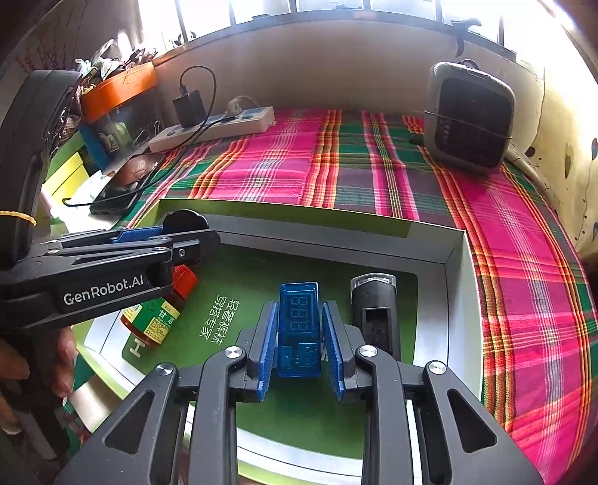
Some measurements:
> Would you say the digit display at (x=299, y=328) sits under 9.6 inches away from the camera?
Yes.
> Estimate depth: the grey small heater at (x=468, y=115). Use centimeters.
17.2 centimeters.
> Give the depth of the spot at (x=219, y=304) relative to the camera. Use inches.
5.7 inches.
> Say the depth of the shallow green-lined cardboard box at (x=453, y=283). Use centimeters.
12.1 centimeters.
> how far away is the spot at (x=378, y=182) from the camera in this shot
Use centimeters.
21.3 centimeters.
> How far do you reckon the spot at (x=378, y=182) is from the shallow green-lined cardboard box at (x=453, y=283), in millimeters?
130 millimeters.
